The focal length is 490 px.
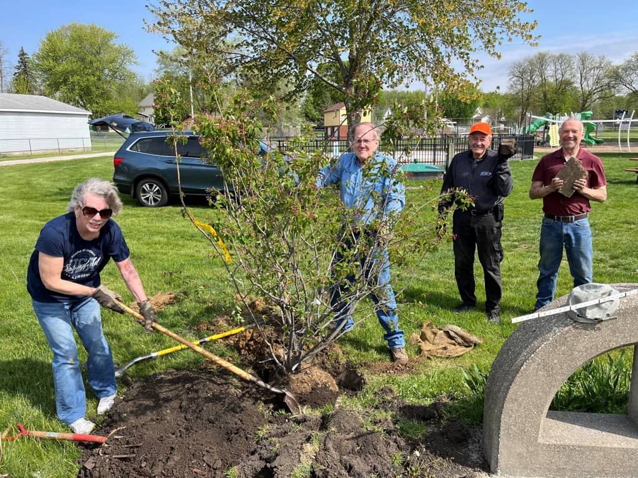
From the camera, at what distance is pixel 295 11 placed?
34.7 ft

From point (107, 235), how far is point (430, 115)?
7.12 feet

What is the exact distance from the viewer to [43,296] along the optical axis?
303cm

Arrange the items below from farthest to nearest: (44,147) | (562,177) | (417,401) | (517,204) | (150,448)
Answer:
(44,147), (517,204), (562,177), (417,401), (150,448)

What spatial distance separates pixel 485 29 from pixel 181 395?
1125cm

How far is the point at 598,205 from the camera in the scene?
10312mm

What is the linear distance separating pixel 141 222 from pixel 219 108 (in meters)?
7.54

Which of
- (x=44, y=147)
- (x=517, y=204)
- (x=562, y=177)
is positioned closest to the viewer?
(x=562, y=177)

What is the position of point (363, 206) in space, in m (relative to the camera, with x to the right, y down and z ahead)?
(0.30, -0.21, 3.23)

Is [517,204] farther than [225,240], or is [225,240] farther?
[517,204]

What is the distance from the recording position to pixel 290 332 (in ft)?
10.7

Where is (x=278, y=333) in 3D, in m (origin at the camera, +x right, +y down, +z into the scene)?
(-0.35, 0.82, 4.25)

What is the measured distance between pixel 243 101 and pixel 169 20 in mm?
10322

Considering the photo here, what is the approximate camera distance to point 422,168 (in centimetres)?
1530

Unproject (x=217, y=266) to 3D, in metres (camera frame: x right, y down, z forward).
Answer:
(-1.38, 0.38, 6.64)

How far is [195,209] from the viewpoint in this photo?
435 inches

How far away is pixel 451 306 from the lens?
5.16 meters

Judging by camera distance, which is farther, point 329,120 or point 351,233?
point 329,120

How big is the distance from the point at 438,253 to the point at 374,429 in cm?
487

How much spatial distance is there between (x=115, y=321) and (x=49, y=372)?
0.96 meters

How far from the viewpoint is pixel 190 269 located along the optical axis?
21.4 feet

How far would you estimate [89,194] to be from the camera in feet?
9.45
